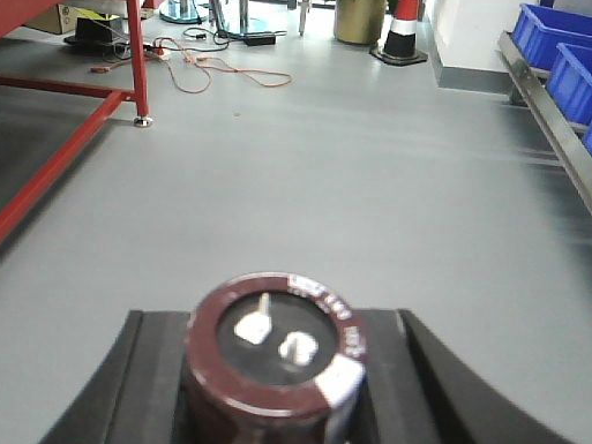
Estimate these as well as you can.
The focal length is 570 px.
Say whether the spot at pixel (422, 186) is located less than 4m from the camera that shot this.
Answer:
Yes.
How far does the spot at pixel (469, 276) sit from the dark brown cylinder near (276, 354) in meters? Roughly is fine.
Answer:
Roughly 1.7m.
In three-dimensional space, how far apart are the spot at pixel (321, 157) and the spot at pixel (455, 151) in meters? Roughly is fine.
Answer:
Roughly 0.5m.
